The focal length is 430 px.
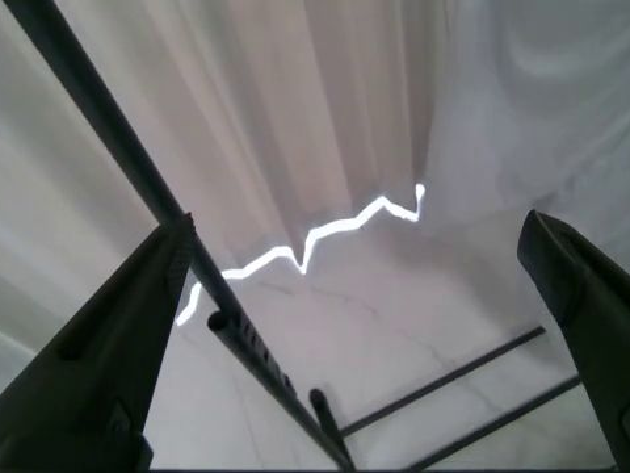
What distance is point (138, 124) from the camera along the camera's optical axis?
0.968 metres

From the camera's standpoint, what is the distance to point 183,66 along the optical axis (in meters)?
0.930

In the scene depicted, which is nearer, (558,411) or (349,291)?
(558,411)

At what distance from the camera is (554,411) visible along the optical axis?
37.95 inches

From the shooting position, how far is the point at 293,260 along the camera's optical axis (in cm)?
139.0

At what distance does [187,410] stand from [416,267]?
0.774 meters

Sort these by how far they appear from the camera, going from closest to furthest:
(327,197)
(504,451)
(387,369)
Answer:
(504,451)
(387,369)
(327,197)

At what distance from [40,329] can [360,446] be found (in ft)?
3.161

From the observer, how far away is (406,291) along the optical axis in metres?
1.251

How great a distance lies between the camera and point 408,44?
1065mm

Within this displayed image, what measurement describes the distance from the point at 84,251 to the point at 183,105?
48.2 cm

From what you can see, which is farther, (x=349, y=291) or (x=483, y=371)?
(x=349, y=291)

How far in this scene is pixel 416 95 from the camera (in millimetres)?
1174

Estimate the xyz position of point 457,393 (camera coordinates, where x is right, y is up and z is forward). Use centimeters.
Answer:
(35.7, -39.1, 104.2)

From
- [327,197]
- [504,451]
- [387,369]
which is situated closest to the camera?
[504,451]

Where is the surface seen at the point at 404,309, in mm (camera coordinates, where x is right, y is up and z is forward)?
(262, -210, 1217)

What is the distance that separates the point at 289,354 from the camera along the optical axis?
3.963ft

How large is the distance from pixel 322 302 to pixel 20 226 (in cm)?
80.7

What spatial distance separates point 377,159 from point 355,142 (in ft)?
0.386

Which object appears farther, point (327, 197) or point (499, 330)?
point (327, 197)

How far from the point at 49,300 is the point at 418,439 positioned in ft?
3.545

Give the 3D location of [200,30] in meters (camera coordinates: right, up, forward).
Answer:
(-0.234, 0.423, 0.877)

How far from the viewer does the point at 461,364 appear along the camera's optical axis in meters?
1.084
